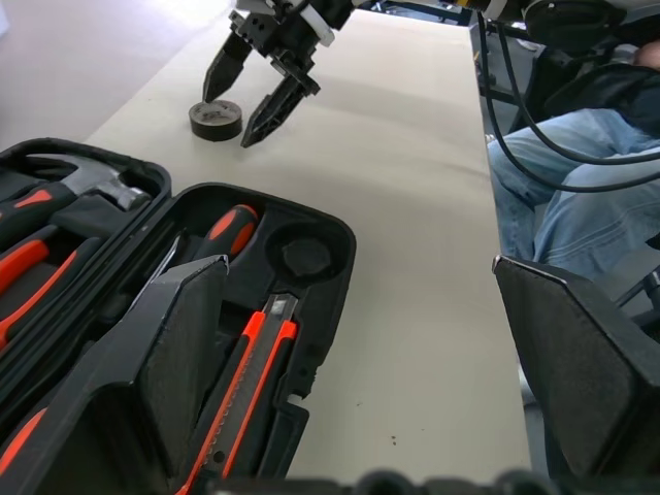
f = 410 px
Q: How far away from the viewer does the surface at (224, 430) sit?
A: Roughly 20.1 cm.
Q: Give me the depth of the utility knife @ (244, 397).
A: It's about 21.2 cm away.
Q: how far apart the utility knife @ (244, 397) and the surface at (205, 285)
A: Straight line: 14.3 cm.
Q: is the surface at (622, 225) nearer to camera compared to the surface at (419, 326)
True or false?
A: False
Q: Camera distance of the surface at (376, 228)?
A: About 33.5 cm from the camera.
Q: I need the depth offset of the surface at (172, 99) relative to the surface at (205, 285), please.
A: The surface at (172, 99) sits 36.2 cm further back.
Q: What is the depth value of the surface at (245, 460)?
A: 19.5 cm from the camera.
